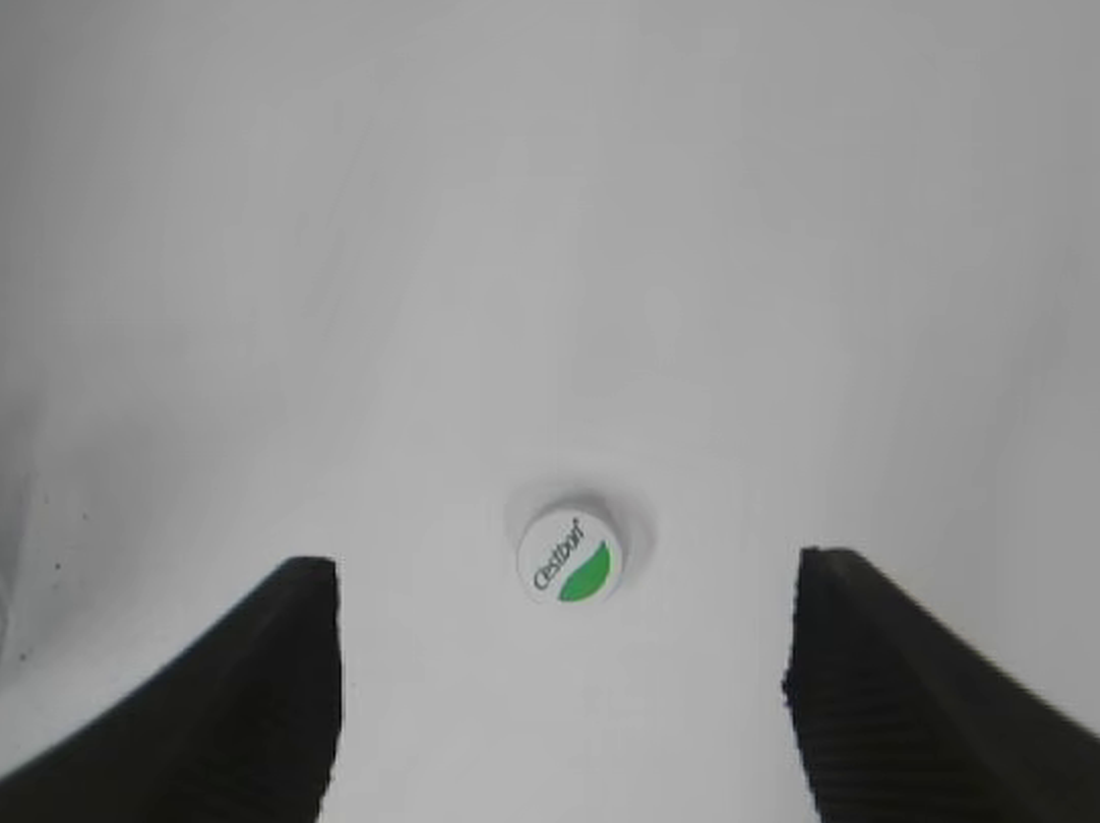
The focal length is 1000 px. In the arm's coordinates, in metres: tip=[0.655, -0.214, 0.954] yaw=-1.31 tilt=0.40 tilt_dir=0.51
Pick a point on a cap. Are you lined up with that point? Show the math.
Cap: pixel (570, 553)
Going straight down, the gripper lands at: (622, 474)
Gap right in the picture ≈ -0.016 m
Gap up in the picture ≈ -0.024 m
Picture right, in the arm's axes = (cos(yaw), sin(yaw)) = (cos(-1.31), sin(-1.31)) = (0.258, -0.966)
Picture up, in the arm's axes = (-sin(yaw), cos(yaw)) = (0.966, 0.258)
Move = gap right * picture right + gap up * picture up = -0.016 * (0.258, -0.966) + (-0.024) * (0.966, 0.258) = (-0.027, 0.009) m
Target = tip + move = (0.655, -0.214) + (-0.027, 0.009) = (0.628, -0.205) m
Distance to move = sqrt((-0.027)^2 + 0.009^2) = 0.028 m
Lined up (within 0.02 m)? 0.028 >= 0.02, so no
